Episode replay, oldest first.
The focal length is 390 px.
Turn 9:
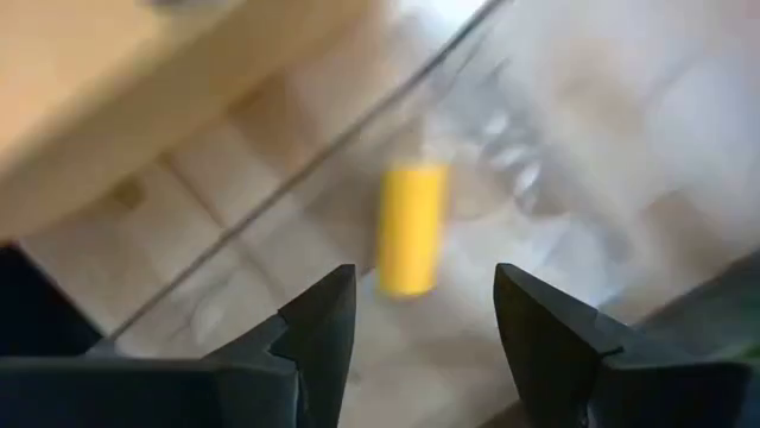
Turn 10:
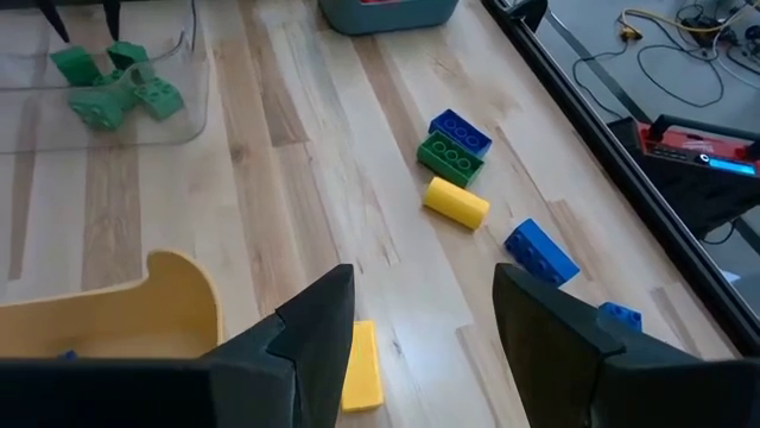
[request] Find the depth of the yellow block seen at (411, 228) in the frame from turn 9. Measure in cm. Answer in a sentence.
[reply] The scene depth at the yellow block seen at (411, 228) in the frame from turn 9 is 20.5 cm.
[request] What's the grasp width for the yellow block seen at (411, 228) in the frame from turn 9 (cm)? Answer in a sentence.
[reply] The real width of the yellow block seen at (411, 228) in the frame from turn 9 is roughly 3.7 cm.
